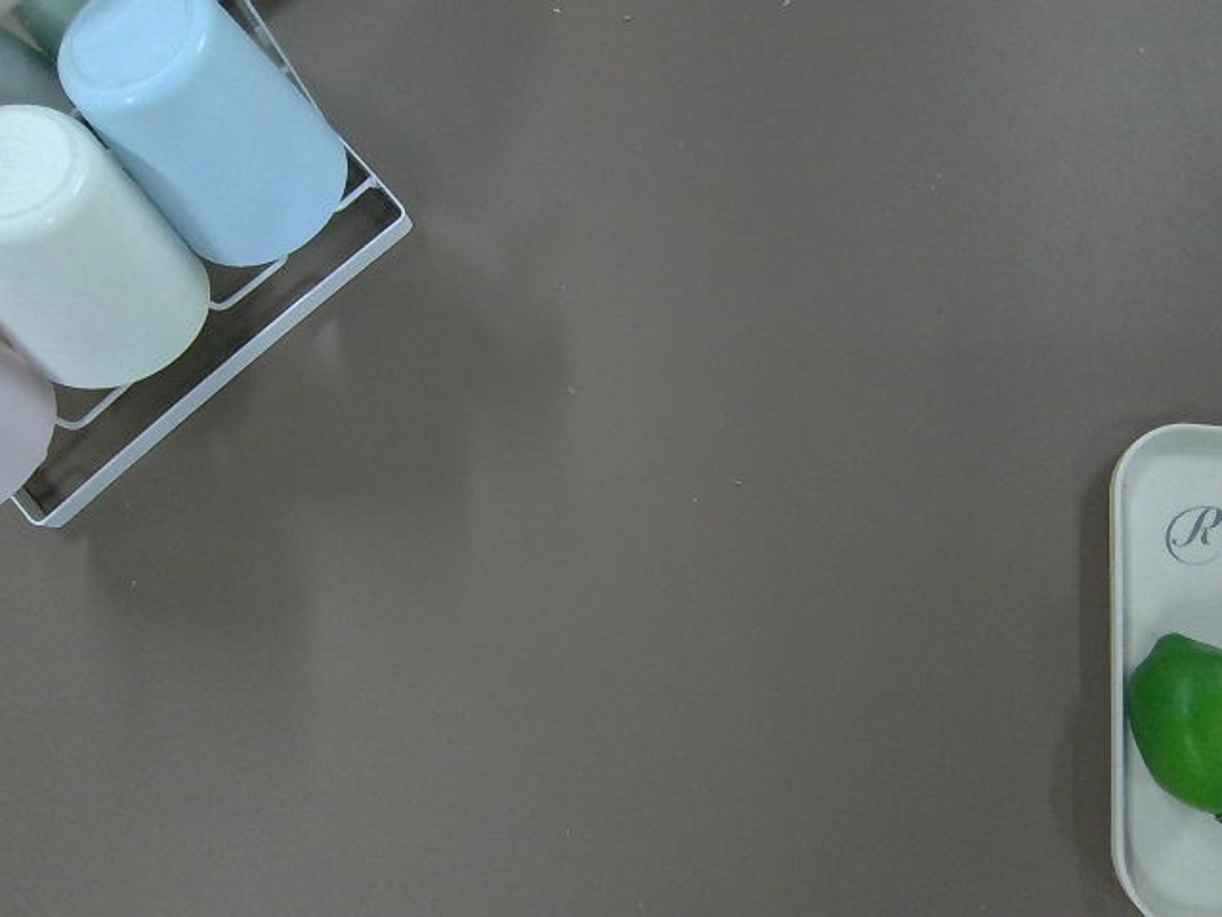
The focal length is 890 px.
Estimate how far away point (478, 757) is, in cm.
39.8
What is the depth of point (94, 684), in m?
0.41
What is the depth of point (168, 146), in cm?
30.0
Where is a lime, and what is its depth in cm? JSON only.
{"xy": [1180, 723], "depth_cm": 35.6}
